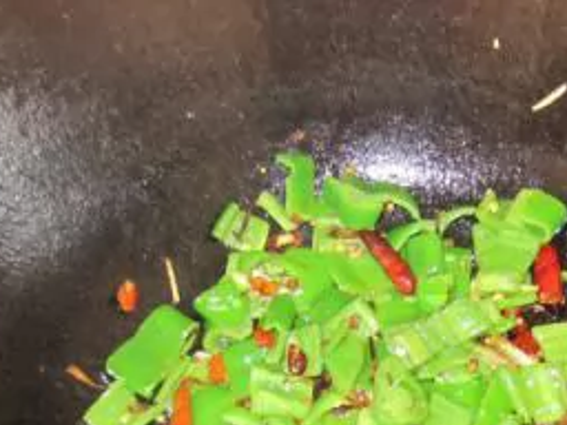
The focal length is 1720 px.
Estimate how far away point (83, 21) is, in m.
0.45
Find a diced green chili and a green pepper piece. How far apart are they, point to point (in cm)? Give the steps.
Diced green chili: at (151, 348), depth: about 48.3 cm
Green pepper piece: at (364, 200), depth: about 49.1 cm
Difference across the image: about 7.3 cm
Depth difference = 49.1 - 48.3 = 0.8 cm
Distance = sqrt(difference across the image^2 + depth difference^2) = sqrt(7.3^2 + 0.8^2) = 7.3 cm
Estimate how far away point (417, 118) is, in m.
0.49
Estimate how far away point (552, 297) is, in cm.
49.6
